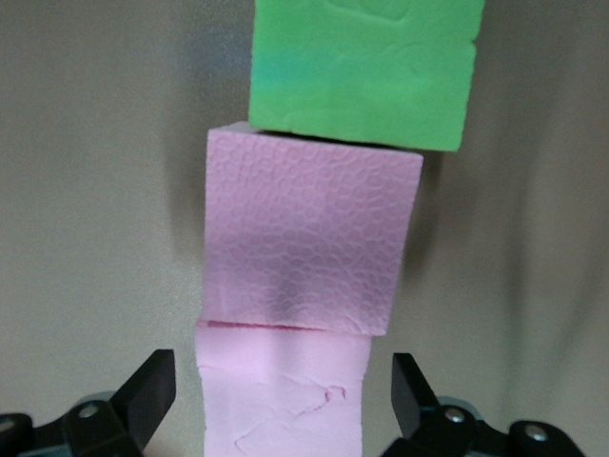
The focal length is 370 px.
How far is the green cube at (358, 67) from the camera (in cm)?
9.8
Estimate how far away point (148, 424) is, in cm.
12.7
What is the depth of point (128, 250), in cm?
17.3
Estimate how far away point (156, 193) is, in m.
0.165
